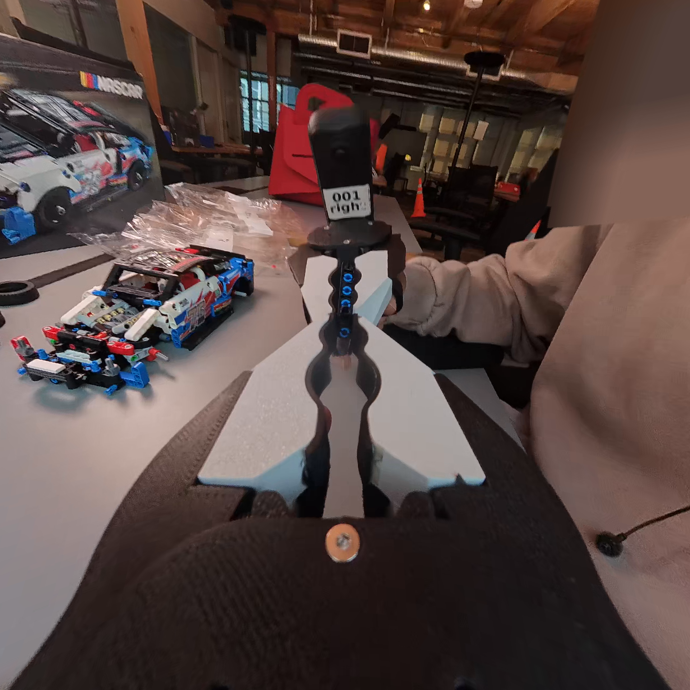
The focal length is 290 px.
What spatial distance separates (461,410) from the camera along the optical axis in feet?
0.268

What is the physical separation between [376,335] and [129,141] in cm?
67.1

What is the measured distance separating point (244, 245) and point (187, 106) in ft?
20.755

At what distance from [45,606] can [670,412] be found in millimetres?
347

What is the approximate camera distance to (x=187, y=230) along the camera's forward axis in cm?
47.0

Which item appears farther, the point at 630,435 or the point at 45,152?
the point at 45,152

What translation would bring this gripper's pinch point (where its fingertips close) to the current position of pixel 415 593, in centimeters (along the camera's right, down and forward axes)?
(1.1, 5.3, -10.8)

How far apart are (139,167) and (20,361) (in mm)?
458

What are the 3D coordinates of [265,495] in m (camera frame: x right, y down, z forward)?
(-0.017, 0.031, 0.061)

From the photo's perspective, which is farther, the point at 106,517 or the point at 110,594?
the point at 106,517

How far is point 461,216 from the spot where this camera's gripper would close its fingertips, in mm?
1490

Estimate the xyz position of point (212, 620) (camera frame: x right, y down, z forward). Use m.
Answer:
(-0.019, 0.040, 0.042)

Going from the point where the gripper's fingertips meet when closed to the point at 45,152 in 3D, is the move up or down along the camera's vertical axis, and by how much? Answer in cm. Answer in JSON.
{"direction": "up", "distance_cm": 27.0}

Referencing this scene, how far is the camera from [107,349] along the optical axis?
0.262 m

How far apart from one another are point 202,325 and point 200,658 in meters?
0.348

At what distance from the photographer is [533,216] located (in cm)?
105.7

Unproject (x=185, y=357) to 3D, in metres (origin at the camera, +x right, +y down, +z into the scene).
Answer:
(-0.168, 0.013, 0.305)

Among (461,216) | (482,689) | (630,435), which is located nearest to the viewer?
(482,689)

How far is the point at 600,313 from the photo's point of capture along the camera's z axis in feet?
0.774

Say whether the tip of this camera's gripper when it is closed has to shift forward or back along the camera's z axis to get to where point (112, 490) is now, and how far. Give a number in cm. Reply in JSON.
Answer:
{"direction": "forward", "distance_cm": 3.4}

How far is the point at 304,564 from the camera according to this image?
1.87 inches

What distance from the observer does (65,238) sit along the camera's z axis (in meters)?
0.484

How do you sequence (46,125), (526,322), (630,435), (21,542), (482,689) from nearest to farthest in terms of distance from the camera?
(482,689) → (21,542) → (630,435) → (526,322) → (46,125)

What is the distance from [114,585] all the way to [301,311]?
38.6 centimetres

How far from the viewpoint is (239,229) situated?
0.521m

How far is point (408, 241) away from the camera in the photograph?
770 millimetres
